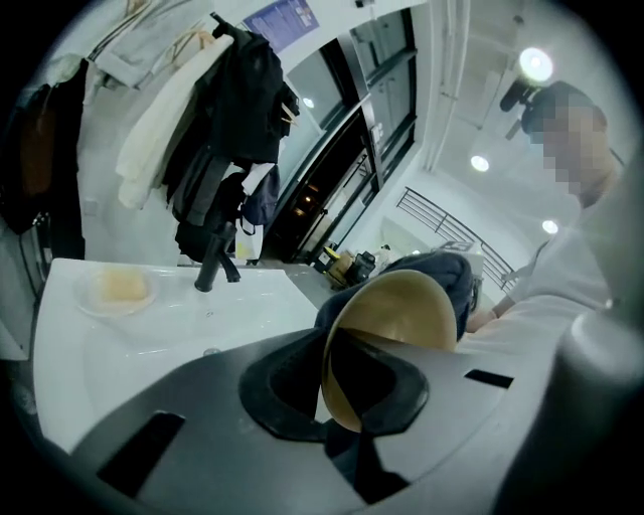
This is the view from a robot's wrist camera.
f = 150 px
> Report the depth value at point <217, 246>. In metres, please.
0.27 meters
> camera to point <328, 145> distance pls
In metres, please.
1.58 meters
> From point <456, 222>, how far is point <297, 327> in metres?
5.38 meters
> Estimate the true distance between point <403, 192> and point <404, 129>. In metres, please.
1.98 meters
